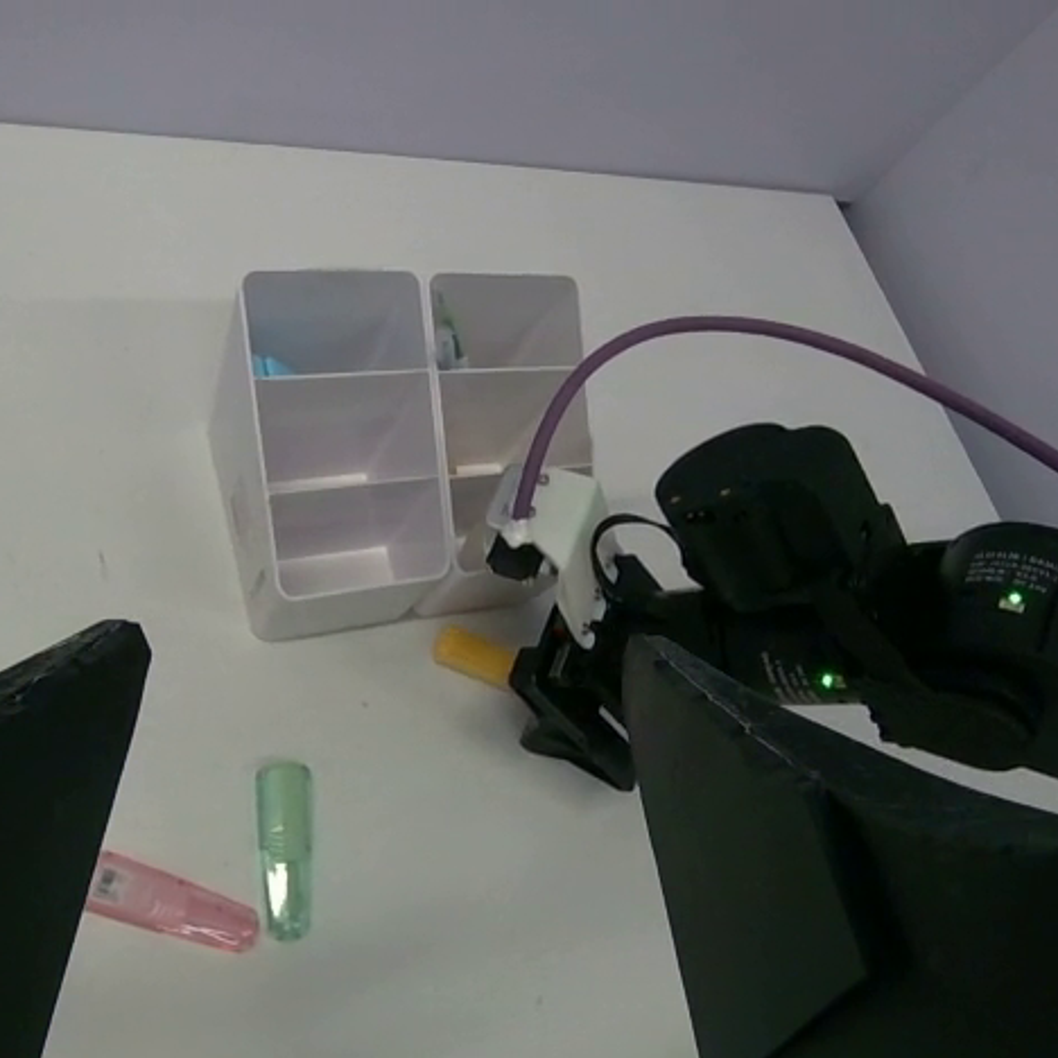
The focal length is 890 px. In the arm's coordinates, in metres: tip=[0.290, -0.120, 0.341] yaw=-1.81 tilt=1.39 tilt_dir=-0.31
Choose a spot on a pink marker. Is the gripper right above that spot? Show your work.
Pink marker: at (139, 894)
Going straight down, the gripper lands at: (166, 887)
Error right in the image ≈ -0.011 m
Error up in the image ≈ -0.004 m
Image right, in the arm's axes = (cos(yaw), sin(yaw)) = (cos(-1.81), sin(-1.81)) = (-0.237, -0.972)
Image up, in the arm's axes = (-sin(yaw), cos(yaw)) = (0.972, -0.237)
Move = error right · image right + error up · image up = -0.011 · (-0.237, -0.972) + (-0.004) · (0.972, -0.237) = (-0.001, 0.012) m
Goal = tip + move = (0.290, -0.120) + (-0.001, 0.012) = (0.289, -0.108) m
Distance to move = √((-0.001)² + 0.012²) = 0.012 m
Lined up (within 0.02 m)? 0.012 < 0.02, so yes
